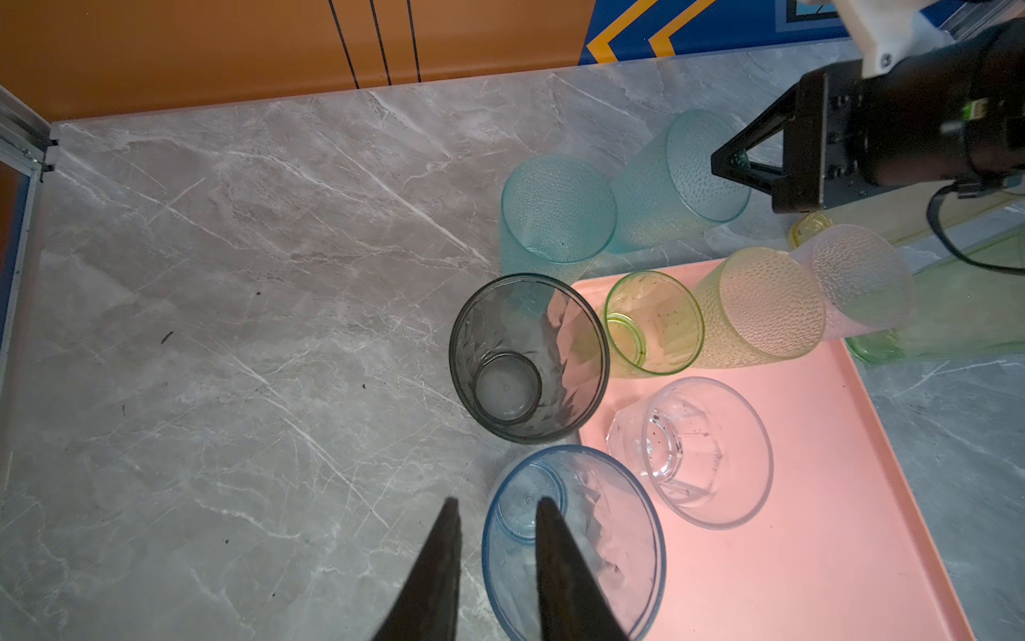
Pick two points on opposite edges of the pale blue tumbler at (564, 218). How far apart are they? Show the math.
Physical size ≈ 7.6 cm
Opposite edges: (502, 210), (615, 226)
Size in the image = √((615 - 502)² + (226 - 210)²) = 114 px
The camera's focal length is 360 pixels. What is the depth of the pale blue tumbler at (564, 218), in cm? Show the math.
Depth = focal length · physical size / size in the image = 360 · 7.6 / 114 = 24.0 cm
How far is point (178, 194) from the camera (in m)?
0.34
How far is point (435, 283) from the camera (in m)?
0.34
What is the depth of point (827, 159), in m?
0.18
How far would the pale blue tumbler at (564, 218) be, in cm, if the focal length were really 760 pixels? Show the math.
Depth = focal length · physical size / size in the image = 760 · 7.6 / 114 = 50.7 cm
